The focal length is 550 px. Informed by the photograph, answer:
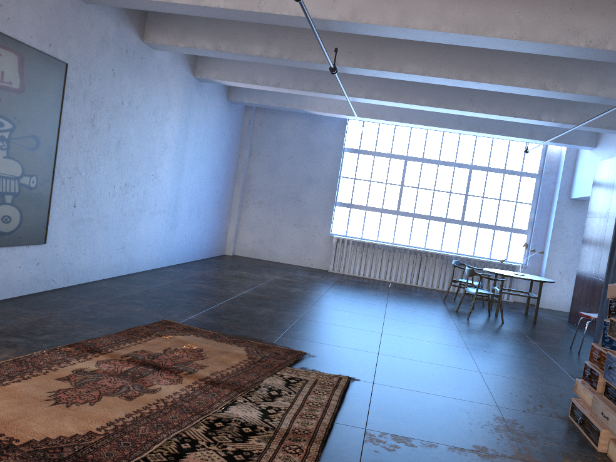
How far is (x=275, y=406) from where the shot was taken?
4000 millimetres

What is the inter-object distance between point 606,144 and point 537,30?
5.78 m

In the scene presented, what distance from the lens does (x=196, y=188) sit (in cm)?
1111

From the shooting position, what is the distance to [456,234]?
1300 centimetres

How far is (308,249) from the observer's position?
13476mm

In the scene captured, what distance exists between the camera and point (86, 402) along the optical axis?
3.62 m

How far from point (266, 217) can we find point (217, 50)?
607 centimetres

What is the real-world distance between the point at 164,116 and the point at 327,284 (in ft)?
14.3

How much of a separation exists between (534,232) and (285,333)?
27.5 ft

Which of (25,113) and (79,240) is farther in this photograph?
(79,240)

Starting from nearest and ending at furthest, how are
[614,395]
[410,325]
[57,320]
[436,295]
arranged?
[614,395], [57,320], [410,325], [436,295]

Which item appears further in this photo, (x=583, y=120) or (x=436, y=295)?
(x=436, y=295)

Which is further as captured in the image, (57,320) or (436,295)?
(436,295)

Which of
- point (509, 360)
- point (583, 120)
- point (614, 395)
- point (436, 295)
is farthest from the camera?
point (436, 295)

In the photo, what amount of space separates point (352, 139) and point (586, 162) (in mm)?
5181

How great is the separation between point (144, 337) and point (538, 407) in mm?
3683

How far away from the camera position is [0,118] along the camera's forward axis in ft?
18.5

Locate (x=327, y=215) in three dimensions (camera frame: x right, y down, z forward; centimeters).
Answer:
(48, -38, 1338)

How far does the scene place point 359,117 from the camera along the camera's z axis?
1162cm

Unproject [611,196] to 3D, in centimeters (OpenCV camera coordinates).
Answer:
(531, -61, 953)

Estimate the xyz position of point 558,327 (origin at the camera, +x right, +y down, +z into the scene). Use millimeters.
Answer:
(4476, 1726, 9716)

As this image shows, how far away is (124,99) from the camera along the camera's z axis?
7.92m

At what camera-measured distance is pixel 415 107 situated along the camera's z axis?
9.69m
